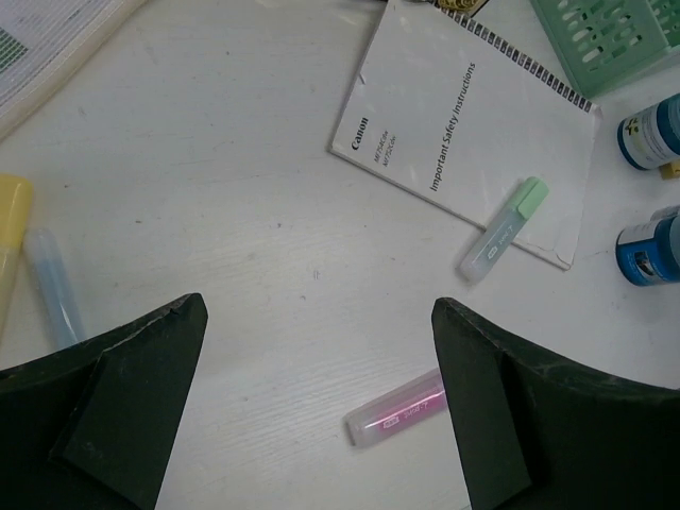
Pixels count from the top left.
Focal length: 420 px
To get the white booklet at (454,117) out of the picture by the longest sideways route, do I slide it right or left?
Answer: left
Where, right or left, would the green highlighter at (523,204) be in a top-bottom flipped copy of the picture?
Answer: right
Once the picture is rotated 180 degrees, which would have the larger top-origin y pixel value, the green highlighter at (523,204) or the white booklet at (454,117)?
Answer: the white booklet
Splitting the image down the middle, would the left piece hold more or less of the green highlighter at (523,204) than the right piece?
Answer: less
